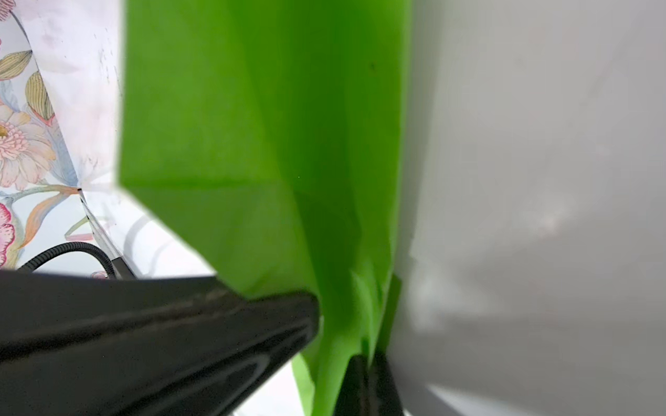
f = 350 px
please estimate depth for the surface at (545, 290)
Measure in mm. Roughly 54 mm
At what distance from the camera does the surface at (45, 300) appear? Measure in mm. Roughly 59 mm
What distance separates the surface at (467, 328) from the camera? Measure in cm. Roughly 7.0 cm
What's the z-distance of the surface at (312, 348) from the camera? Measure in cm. Roughly 9.9 cm
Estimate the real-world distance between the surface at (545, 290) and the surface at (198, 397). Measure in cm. Roughly 6.9 cm
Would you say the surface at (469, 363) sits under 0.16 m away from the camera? Yes
